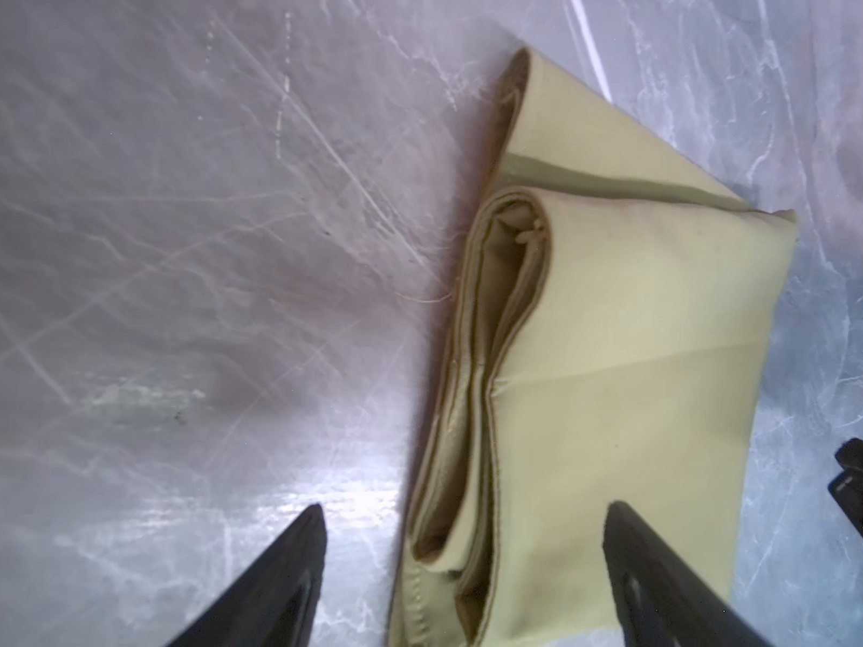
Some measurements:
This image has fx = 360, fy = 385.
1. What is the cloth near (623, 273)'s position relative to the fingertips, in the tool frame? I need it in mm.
right 57 mm, then up 43 mm, then forward 61 mm
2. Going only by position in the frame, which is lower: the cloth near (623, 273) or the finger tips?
the finger tips
